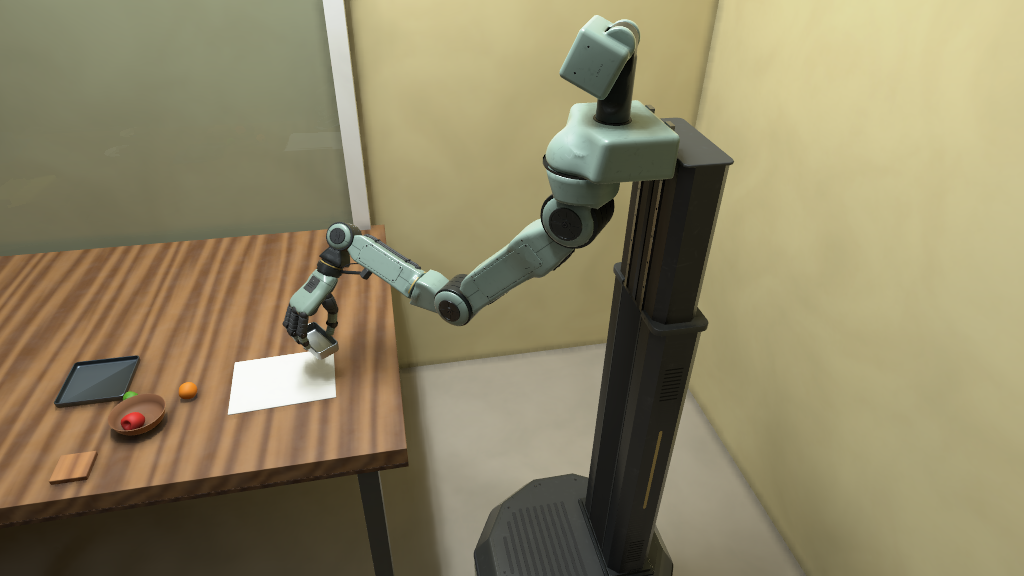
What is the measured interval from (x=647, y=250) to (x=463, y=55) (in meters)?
1.194

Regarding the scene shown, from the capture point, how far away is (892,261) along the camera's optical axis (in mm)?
1577

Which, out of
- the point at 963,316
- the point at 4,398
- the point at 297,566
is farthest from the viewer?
the point at 297,566

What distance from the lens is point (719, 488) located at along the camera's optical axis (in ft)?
7.700

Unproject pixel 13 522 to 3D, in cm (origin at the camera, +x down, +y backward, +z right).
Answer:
(50.4, -137.2, -107.1)

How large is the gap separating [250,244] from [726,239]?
1.707m

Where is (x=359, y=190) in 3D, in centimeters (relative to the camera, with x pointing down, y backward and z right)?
(-34.4, -225.3, -53.8)

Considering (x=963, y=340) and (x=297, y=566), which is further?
(x=297, y=566)

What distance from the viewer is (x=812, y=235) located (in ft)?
6.115

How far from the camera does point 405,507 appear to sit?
2.253 metres

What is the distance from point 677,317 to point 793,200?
35.08 inches

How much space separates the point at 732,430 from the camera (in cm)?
244.1

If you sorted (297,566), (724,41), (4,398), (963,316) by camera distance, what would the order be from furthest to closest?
(724,41) > (297,566) > (4,398) > (963,316)

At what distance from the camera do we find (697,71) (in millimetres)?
2354

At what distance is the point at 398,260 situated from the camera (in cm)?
153.0

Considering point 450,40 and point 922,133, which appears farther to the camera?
point 450,40

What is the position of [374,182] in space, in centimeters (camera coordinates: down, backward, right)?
(-38.6, -233.3, -50.3)

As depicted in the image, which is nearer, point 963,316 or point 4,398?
point 963,316

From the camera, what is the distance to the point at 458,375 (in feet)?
9.259

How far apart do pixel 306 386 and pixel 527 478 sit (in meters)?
1.029

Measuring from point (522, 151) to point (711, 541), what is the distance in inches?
60.14

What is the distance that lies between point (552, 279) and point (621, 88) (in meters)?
1.693

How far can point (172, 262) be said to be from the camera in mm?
2137
